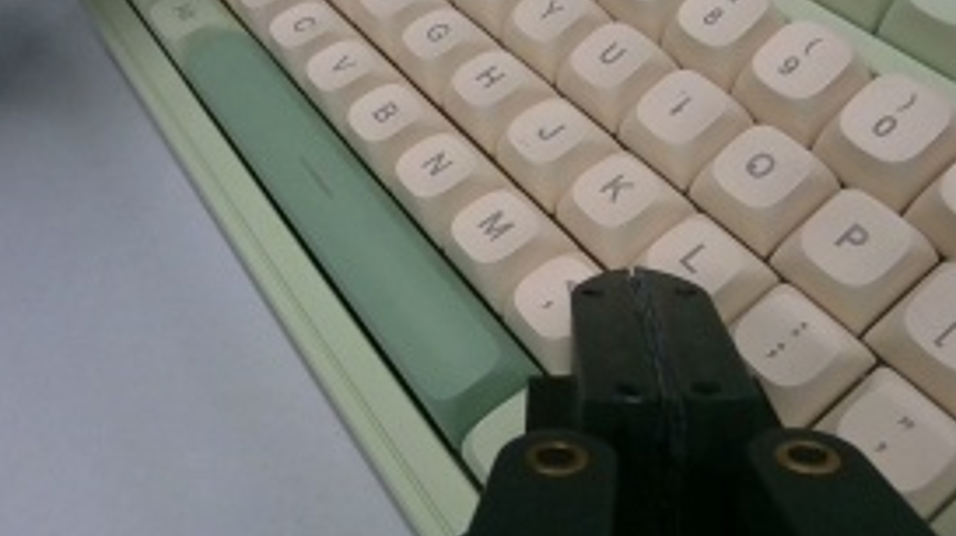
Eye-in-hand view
The physical width of the green space bar comes out to 1.6 centimeters.
The z-distance from the camera to the green space bar is 11.9 centimeters.
